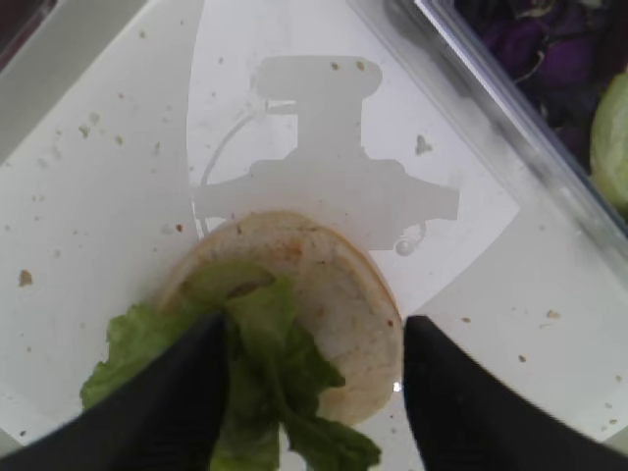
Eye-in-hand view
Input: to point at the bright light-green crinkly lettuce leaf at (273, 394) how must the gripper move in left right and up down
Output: left: 0.011 m / down: 0.014 m
